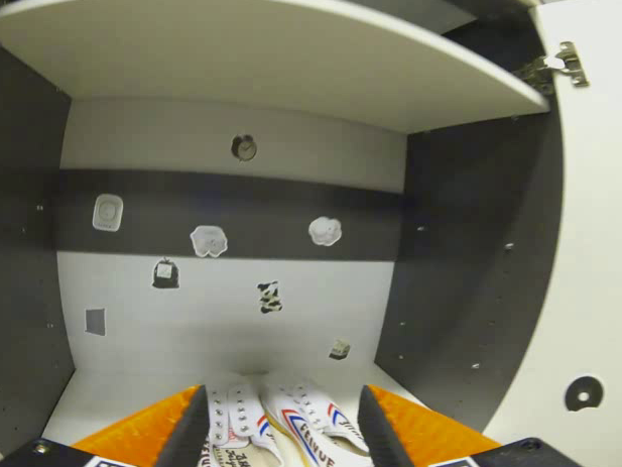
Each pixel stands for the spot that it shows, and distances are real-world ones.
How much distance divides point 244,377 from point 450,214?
0.363m

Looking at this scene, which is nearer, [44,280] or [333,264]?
[44,280]

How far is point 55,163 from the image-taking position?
0.968ft

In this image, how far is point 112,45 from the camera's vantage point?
18.6 cm

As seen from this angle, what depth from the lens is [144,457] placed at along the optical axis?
0.224 feet

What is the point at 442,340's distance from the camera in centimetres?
37.8

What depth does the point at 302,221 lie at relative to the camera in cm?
43.4

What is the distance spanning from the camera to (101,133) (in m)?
0.323

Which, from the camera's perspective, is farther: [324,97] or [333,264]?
[333,264]

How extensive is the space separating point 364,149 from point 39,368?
52.7 centimetres

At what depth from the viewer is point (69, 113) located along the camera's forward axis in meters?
0.301

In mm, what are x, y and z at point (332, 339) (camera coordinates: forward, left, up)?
(484, -36, -189)

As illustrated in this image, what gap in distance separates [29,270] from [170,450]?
301 millimetres

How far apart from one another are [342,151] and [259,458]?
42.6cm

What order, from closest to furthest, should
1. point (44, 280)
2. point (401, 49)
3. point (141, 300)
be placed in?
point (401, 49)
point (44, 280)
point (141, 300)

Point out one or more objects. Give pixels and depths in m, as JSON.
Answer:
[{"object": "shelf", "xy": [264, 45], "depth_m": 0.219}, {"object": "back wall", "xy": [210, 239], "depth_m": 0.395}, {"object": "shoe cabinet", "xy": [113, 388], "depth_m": 0.322}]

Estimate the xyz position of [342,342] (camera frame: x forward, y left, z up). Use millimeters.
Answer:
(491, -53, -198)

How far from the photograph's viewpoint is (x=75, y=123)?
307mm
